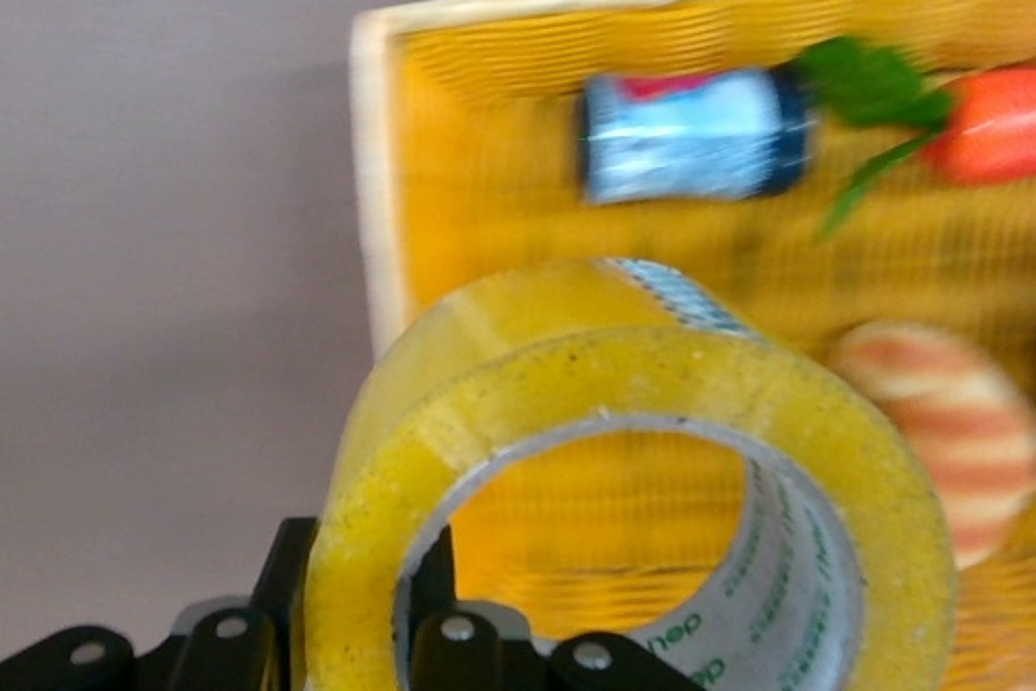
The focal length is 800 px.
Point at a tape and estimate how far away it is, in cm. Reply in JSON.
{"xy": [556, 409], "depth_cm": 12.4}
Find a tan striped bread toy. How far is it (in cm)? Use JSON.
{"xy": [960, 411], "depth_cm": 31.2}
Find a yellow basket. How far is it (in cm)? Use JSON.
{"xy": [465, 81], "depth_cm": 30.0}
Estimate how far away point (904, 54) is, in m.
0.295
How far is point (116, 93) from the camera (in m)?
0.336
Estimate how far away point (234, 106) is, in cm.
33.5
